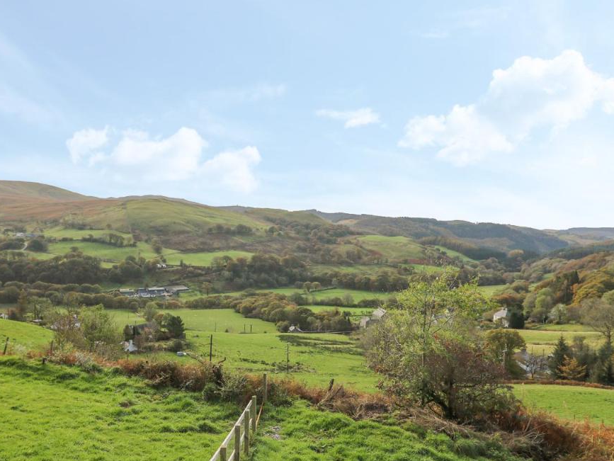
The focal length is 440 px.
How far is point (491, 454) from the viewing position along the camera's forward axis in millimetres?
13000

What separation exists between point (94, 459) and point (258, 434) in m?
4.61

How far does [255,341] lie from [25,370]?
128 feet

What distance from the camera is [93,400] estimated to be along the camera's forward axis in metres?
14.2

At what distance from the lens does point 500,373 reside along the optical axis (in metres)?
15.1

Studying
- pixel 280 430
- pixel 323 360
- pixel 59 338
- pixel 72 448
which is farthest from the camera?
pixel 323 360

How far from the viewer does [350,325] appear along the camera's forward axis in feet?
257

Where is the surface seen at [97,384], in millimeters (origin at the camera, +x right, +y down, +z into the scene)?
(-7891, 5813, 15845)

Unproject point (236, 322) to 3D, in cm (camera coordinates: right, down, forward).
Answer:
(-1250, 1644, 7680)

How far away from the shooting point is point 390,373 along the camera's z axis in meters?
16.7

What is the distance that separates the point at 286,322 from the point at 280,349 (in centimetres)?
2382

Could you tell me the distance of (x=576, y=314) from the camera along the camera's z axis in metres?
81.4

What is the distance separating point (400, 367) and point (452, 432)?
3000mm

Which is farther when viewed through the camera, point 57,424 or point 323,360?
point 323,360

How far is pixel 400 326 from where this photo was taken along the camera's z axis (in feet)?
57.0

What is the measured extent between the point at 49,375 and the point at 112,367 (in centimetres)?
232

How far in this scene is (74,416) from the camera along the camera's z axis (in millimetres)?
12550

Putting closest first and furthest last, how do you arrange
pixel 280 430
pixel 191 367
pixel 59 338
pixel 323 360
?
pixel 280 430, pixel 191 367, pixel 59 338, pixel 323 360

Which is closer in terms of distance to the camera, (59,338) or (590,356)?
(59,338)

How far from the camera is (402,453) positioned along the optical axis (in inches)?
468

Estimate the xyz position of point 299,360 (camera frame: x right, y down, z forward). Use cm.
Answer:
(-84, 1372, 4580)

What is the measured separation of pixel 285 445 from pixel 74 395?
7.88m

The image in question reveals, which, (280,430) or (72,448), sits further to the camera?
(280,430)
